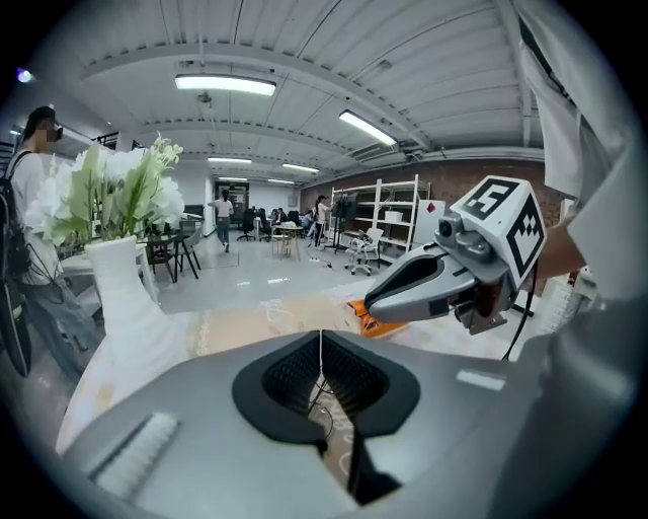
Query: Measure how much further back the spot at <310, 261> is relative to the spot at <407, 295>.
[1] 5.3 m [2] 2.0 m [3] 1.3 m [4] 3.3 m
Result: 4
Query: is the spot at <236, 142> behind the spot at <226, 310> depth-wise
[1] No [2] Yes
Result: 2
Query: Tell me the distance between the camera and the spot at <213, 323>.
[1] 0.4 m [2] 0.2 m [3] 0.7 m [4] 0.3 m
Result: 4
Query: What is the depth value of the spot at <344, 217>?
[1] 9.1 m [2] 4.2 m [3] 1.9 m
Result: 2
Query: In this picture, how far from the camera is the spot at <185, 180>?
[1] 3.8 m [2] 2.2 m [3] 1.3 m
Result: 1
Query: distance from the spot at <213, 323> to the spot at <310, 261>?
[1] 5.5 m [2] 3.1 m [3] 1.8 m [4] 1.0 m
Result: 2
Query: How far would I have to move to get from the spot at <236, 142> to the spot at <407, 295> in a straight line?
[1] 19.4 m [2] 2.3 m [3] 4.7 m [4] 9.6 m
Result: 3
